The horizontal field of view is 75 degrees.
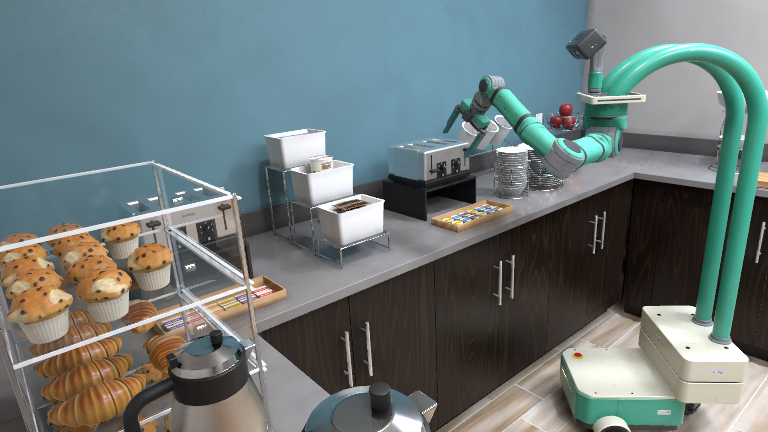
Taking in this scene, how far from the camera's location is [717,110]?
2922 mm

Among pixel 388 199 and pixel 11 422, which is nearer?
pixel 11 422

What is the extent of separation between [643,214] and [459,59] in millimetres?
1334

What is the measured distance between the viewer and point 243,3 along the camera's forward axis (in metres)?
1.878

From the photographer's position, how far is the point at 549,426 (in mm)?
2203

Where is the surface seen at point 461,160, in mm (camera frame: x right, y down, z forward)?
(345, -247, 2226)

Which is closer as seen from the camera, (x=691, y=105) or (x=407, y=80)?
(x=407, y=80)

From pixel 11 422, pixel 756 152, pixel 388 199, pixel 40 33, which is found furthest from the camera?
pixel 388 199

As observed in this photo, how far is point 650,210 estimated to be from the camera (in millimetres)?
2744

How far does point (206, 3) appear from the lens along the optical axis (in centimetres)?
179.3

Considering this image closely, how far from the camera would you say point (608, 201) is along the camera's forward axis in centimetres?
266.3

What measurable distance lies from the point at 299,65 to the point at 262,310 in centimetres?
109.5

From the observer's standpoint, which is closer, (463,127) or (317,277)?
(317,277)

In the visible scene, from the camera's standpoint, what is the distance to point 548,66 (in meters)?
3.202

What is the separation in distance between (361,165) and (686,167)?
1823 mm

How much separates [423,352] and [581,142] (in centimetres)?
95.8

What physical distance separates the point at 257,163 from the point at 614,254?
204.3cm

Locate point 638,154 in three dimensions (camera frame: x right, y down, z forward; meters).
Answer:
(1.603, -0.387, 3.148)

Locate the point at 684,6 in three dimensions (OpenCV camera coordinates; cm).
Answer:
(175.8, -122.6, 292.4)

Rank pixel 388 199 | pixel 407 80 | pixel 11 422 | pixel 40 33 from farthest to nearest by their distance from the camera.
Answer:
pixel 407 80
pixel 388 199
pixel 40 33
pixel 11 422

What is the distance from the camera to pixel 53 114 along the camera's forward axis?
1.569 m

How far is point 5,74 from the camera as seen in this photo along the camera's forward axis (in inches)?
58.02

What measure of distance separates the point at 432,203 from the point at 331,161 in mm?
705
